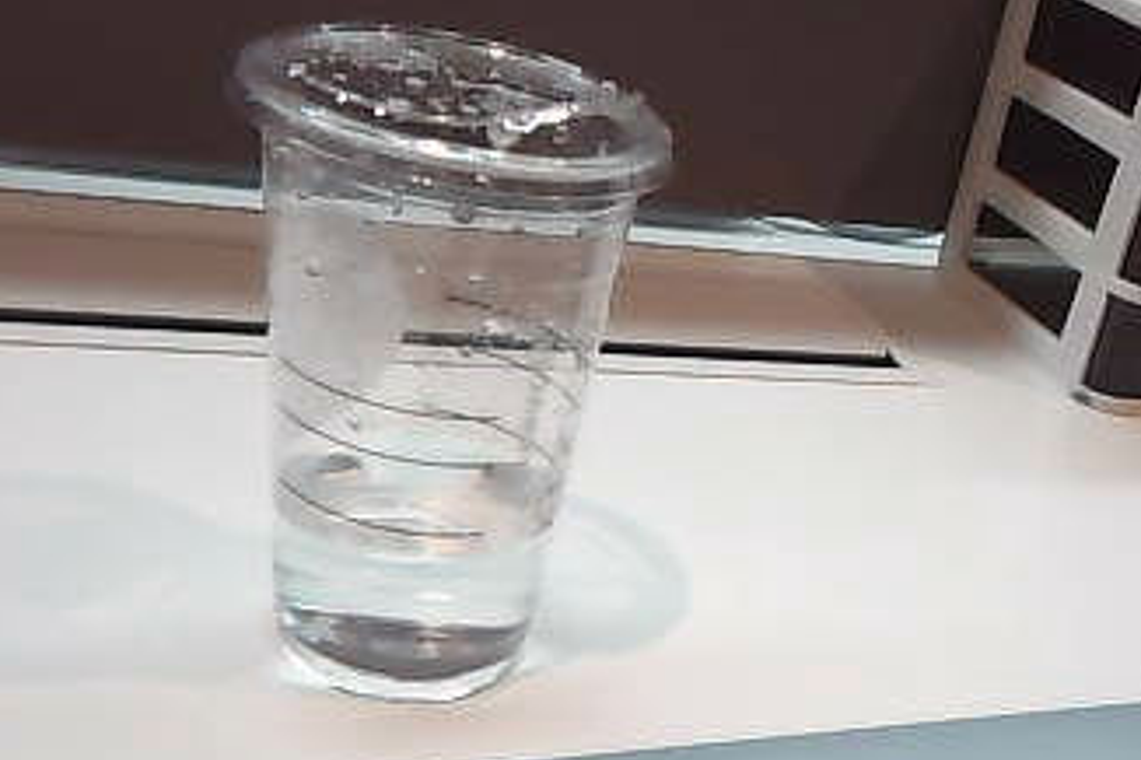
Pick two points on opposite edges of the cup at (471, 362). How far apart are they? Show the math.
Real span ≈ 15.6 cm
Endpoints: (447, 34), (496, 680)
Span in pixels = √((496 − 447)² + (680 − 34)²) = 648 px
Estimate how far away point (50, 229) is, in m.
0.610
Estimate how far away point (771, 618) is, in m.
0.473
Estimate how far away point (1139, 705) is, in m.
0.435
